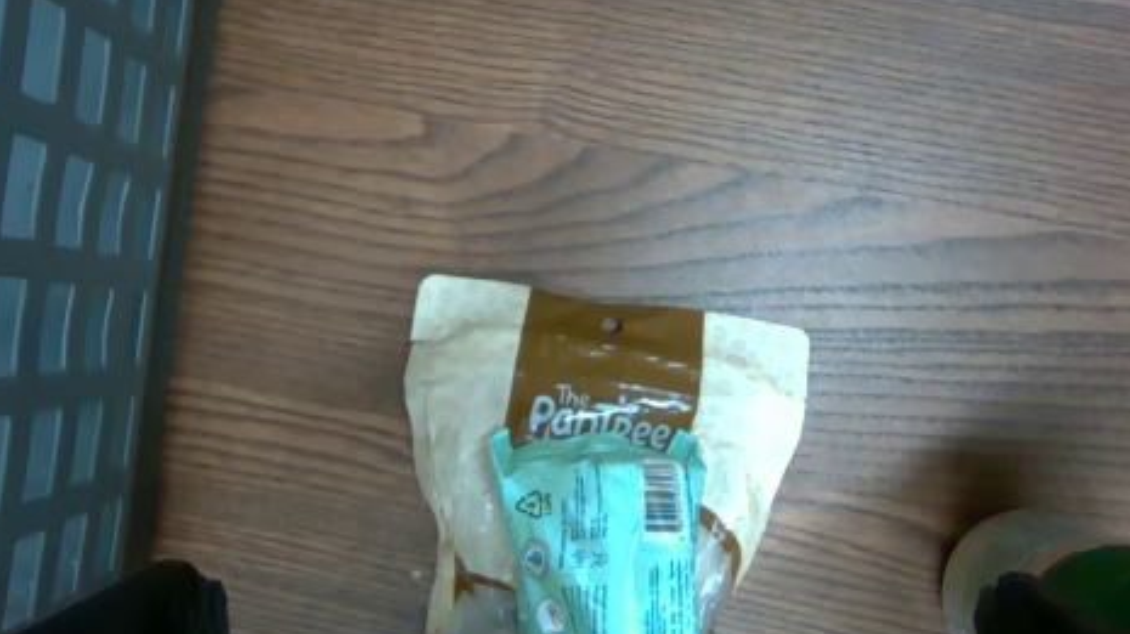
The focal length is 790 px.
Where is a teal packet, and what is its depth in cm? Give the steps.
Location: (599, 494)
Opposite edges: (517, 599), (697, 595)
Apparent size = √((697 - 517)² + (599 - 595)²) = 180 px
Real size ≈ 6.1 cm
Distance = focal length · real size / apparent size = 790 · 6.1 / 180 = 26.8 cm
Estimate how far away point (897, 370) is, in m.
0.313
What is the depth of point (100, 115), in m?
0.228
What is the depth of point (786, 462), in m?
0.308
